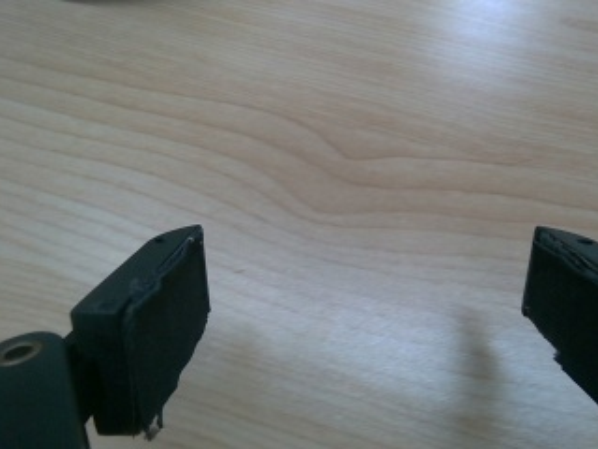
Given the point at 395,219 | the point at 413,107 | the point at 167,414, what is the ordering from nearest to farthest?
1. the point at 167,414
2. the point at 395,219
3. the point at 413,107

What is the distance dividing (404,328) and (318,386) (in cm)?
3.0

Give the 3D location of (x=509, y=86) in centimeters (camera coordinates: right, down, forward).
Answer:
(8.8, -5.7, 16.3)

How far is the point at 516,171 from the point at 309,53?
101mm

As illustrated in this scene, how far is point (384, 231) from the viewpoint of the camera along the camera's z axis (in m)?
0.135

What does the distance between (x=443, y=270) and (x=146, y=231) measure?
10.0 centimetres

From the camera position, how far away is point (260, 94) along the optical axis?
169 millimetres

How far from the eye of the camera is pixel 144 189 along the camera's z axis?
0.491 feet

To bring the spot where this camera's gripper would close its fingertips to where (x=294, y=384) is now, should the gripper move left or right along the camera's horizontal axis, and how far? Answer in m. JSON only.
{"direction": "left", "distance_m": 0.019}

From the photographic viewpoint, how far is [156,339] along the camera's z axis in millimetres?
73

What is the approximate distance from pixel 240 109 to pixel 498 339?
126 millimetres

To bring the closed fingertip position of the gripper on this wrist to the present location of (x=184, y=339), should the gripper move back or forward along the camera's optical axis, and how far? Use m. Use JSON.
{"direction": "back", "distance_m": 0.028}

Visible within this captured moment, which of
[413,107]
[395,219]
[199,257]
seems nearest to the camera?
[199,257]

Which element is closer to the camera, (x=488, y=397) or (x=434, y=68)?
(x=488, y=397)

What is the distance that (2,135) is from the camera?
0.168m

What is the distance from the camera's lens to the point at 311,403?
4.34 inches

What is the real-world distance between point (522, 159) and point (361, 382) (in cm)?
10.0

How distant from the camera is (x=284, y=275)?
0.423 ft

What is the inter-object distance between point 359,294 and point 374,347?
1.6 centimetres

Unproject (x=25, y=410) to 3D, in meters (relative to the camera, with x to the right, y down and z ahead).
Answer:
(-0.034, 0.023, 0.052)

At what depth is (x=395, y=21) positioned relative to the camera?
0.187 metres

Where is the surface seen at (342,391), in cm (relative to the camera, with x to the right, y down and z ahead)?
(1.2, 4.6, 11.1)

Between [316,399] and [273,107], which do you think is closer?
[316,399]

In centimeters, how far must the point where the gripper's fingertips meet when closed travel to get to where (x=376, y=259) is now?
2.0

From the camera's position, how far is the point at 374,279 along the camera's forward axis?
0.416 ft

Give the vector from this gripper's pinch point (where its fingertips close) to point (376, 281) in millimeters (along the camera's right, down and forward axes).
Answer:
(7, 9, 15)

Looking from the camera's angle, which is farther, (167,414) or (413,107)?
(413,107)
